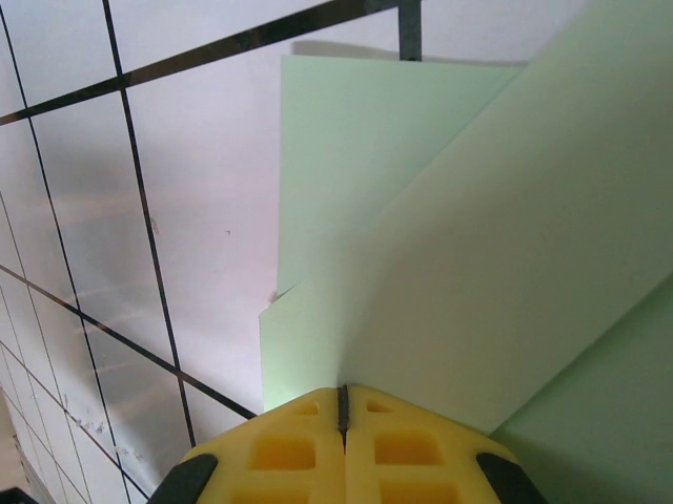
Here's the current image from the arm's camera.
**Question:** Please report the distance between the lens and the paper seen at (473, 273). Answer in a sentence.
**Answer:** From the viewpoint of this photo, the paper seen at (473, 273) is 6.7 cm away.

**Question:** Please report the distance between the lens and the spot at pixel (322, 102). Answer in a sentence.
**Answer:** From the viewpoint of this photo, the spot at pixel (322, 102) is 7.7 cm away.

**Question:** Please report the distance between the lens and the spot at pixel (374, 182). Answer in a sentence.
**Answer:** From the viewpoint of this photo, the spot at pixel (374, 182) is 7.4 cm away.

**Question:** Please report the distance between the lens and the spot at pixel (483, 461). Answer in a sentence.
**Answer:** From the viewpoint of this photo, the spot at pixel (483, 461) is 6.1 cm away.

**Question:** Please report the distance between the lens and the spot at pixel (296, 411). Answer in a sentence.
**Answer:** From the viewpoint of this photo, the spot at pixel (296, 411) is 7.8 cm away.

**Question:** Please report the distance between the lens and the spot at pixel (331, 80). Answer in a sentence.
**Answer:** From the viewpoint of this photo, the spot at pixel (331, 80) is 7.5 cm away.

